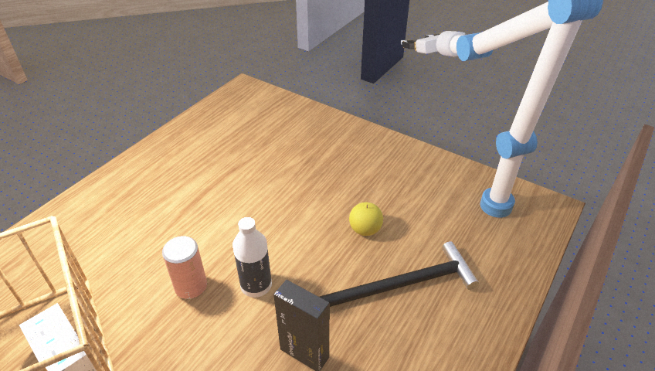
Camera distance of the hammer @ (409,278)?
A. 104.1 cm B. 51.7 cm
A. 104.1 cm
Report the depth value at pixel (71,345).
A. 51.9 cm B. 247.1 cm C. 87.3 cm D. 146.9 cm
C. 87.3 cm
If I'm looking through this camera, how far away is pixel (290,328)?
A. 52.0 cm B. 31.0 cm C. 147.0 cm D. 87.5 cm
D. 87.5 cm
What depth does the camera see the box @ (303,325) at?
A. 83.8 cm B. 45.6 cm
A. 83.8 cm
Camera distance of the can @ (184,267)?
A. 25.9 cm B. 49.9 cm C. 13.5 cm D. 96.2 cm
D. 96.2 cm
